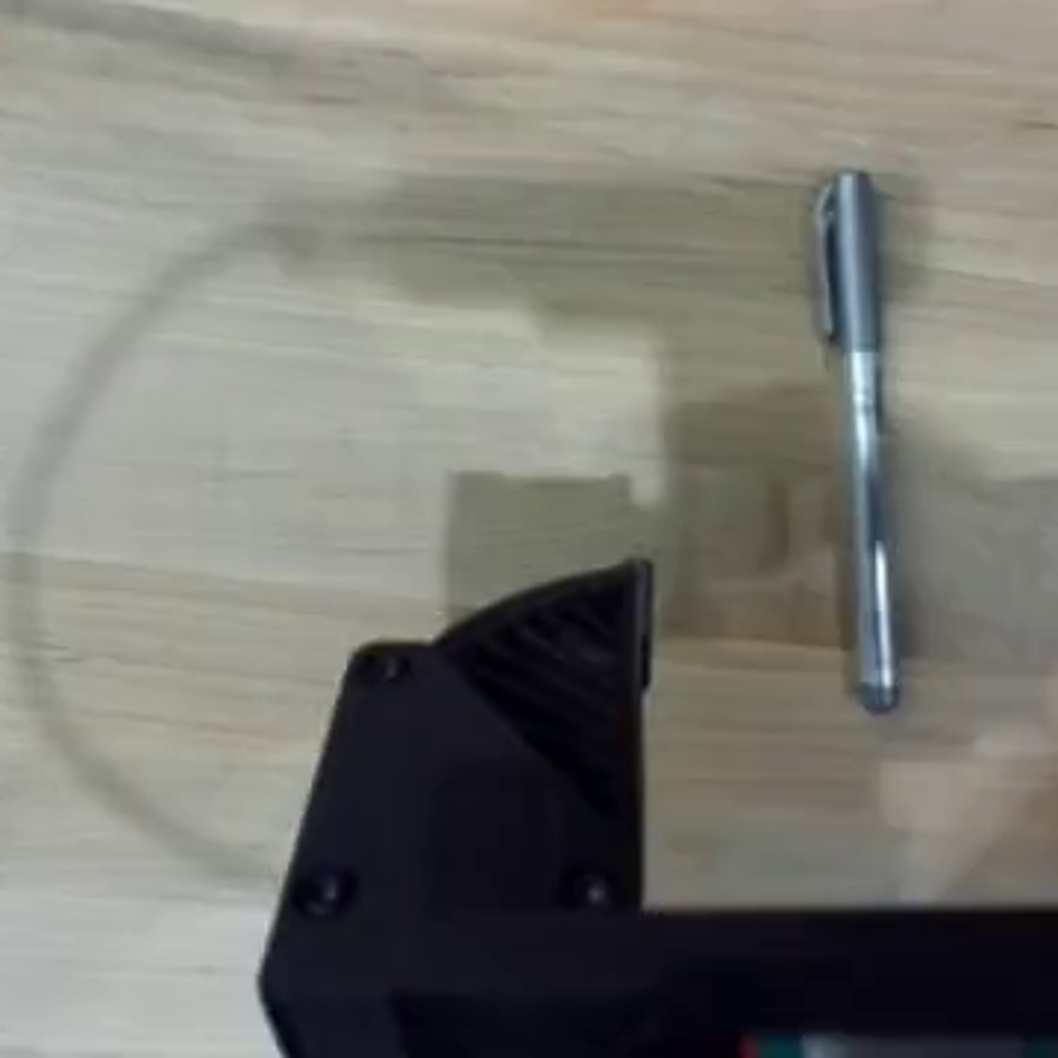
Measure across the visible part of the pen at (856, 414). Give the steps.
Physical size: about 14.4 cm
Endpoints: (845, 171), (871, 708)
Size in pixels = sqrt((871 - 845)^2 + (708 - 171)^2) = 538 px
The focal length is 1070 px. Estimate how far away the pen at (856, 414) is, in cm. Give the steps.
Depth = focal length * physical size / size in pixels = 1070 * 14.4 / 538 = 28.6 cm
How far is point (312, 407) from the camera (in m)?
0.28
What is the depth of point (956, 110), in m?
0.29
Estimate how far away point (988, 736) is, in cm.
30.6
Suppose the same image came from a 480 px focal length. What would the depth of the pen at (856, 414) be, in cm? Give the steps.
Depth = focal length * physical size / size in pixels = 480 * 14.4 / 538 = 12.8 cm
